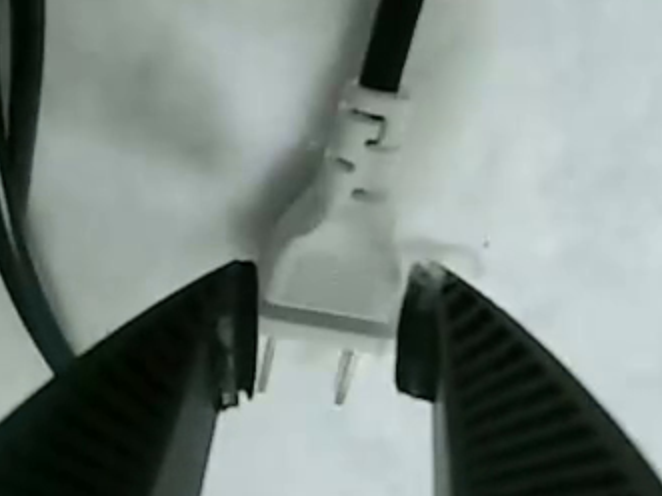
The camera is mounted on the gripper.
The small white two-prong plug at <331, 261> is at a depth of 5 inches.
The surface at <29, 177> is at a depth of 5 inches.
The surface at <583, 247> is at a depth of 5 inches.
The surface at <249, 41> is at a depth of 5 inches.
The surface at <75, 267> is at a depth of 6 inches.
